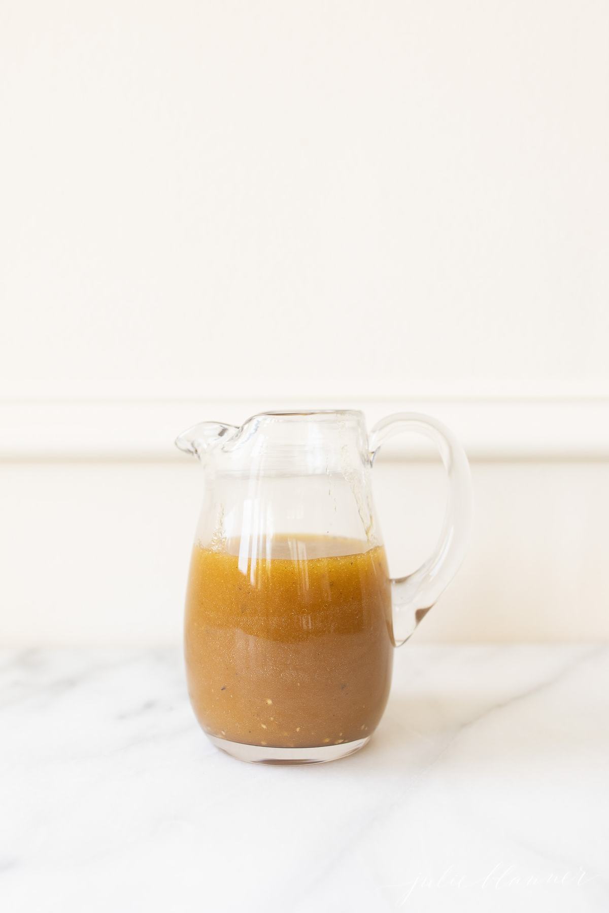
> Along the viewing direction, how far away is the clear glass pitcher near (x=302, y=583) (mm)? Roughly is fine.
447
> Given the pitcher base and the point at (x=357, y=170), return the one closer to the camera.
pitcher base
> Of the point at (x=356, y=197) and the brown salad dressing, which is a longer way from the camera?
point at (x=356, y=197)
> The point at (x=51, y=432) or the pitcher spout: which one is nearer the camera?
pitcher spout
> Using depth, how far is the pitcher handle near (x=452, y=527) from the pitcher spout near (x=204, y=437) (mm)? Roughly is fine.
110
